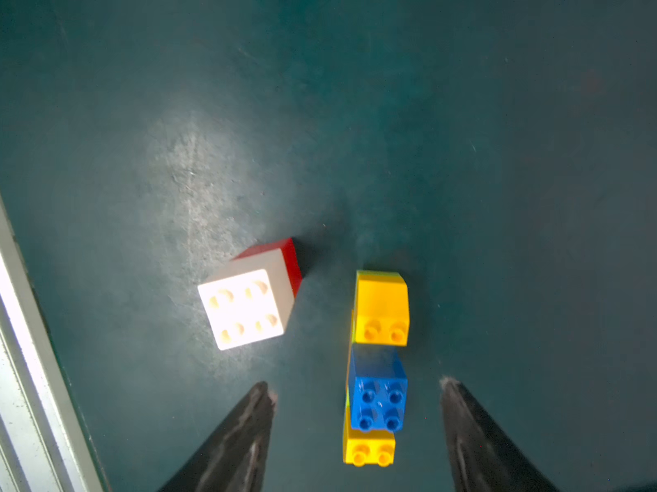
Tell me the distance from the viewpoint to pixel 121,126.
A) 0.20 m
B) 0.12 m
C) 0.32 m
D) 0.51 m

A)

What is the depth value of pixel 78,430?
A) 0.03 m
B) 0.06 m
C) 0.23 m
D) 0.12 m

C)

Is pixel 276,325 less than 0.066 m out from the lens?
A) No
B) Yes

A)

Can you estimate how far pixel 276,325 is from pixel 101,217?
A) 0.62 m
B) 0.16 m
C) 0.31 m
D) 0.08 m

B)

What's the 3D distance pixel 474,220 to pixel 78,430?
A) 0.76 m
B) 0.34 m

B)

